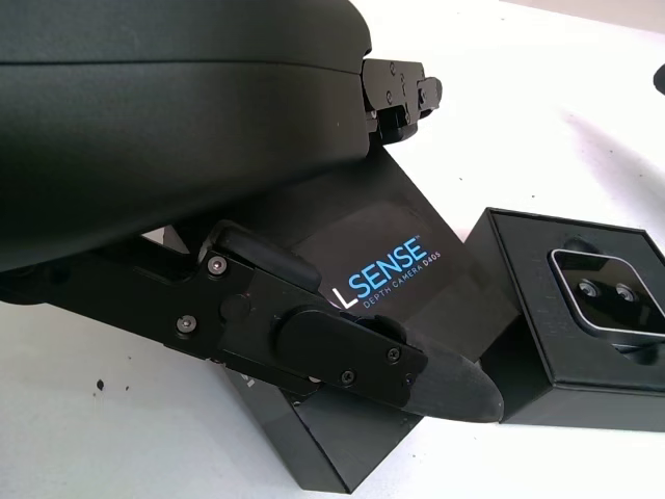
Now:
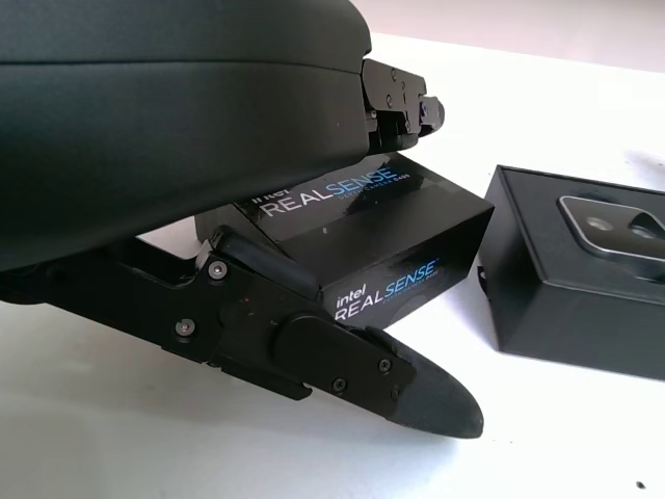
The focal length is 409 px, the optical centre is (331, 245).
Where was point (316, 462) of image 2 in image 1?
out of view
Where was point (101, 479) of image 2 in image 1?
out of view
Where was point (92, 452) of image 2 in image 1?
out of view
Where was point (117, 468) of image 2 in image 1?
out of view
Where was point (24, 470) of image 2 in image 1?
out of view
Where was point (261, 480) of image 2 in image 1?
out of view
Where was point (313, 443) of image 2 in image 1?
out of view
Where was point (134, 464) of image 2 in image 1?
out of view
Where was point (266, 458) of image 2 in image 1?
out of view
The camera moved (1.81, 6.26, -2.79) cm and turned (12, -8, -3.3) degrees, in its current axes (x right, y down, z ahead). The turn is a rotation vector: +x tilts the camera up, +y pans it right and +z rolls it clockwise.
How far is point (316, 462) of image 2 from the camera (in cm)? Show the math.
In image 1: out of view, so can't triangulate
Depth by eye ≈ 12.9 cm
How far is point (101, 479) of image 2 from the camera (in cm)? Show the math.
In image 1: out of view, so can't triangulate
Depth by eye ≈ 12.1 cm
